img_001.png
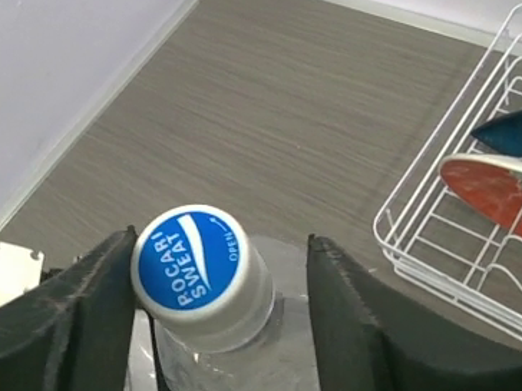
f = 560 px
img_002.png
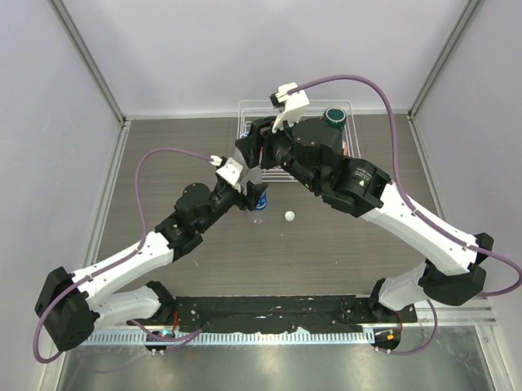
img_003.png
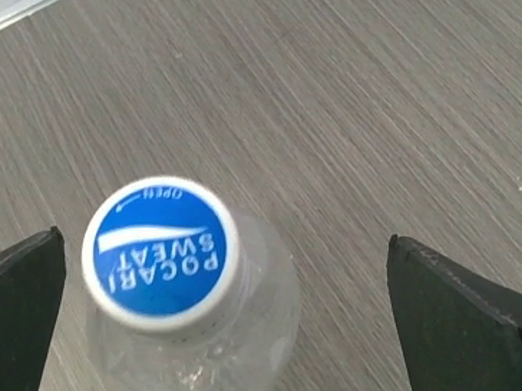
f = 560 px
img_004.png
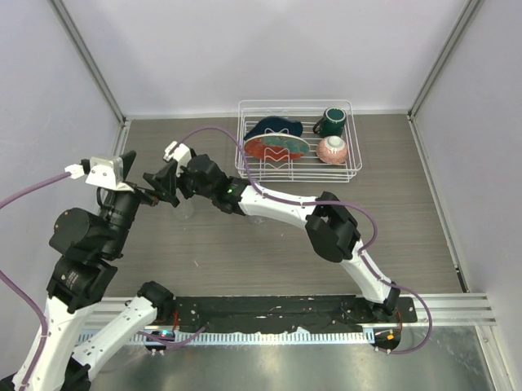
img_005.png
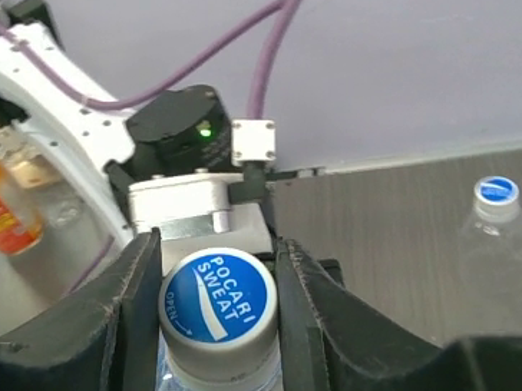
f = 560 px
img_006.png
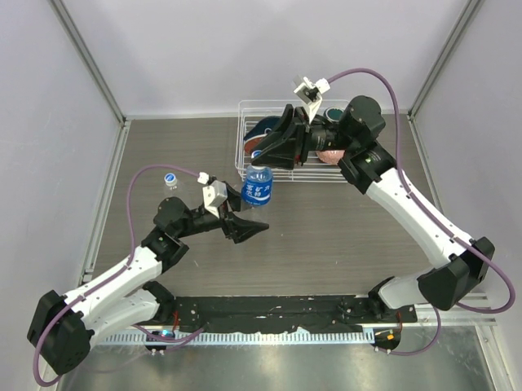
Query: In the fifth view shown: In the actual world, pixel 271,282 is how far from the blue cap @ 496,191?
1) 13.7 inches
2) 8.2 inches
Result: 1
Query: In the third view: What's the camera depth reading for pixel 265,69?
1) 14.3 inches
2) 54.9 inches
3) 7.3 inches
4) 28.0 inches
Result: 1
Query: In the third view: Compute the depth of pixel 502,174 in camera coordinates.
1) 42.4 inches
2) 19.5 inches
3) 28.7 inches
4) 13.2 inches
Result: 4
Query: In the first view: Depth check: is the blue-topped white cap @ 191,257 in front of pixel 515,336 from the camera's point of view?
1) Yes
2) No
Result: 1
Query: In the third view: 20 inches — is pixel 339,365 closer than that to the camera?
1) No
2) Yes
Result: 2
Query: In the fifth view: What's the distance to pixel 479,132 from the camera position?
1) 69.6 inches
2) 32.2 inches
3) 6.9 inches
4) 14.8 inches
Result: 2
